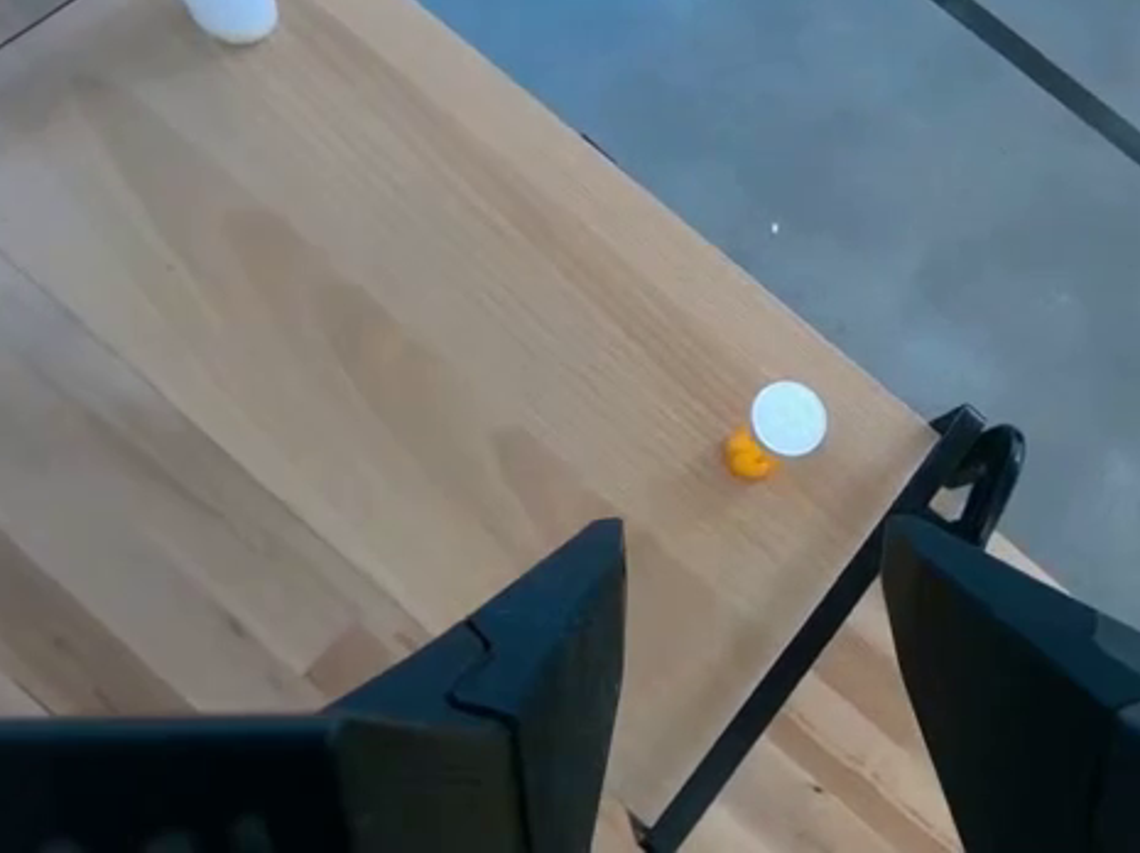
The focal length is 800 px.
From the camera's view, which side of the white cap at (788, 408) faces away from the white bottle at (248, 15), right or left, so a sideways reach there won't hit the white bottle at (248, 15)?
Right

If the white bottle at (248, 15) is struck on the side facing toward the white cap at (788, 408), which way does it get knocked from the camera's view, left or right?
Left

Viewed upside down, would the white cap at (788, 408) look lower in the photo than the white bottle at (248, 15)?
No

